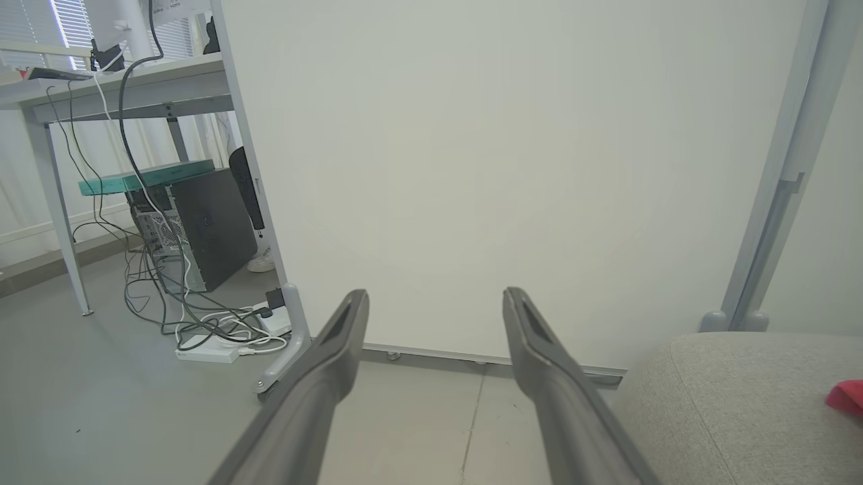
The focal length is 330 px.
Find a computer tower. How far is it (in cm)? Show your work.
Position in the image: (199, 201)
Edge pixels: (180, 181), (211, 290)
Size in the image = √((211 - 180)² + (290 - 181)²) = 113 px
Real size ≈ 44.4 cm
Depth = focal length × real size / size in the image = 330 × 44.4 / 113 = 129.7 cm
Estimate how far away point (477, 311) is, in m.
0.721
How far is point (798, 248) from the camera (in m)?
0.520
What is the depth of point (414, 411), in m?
0.694
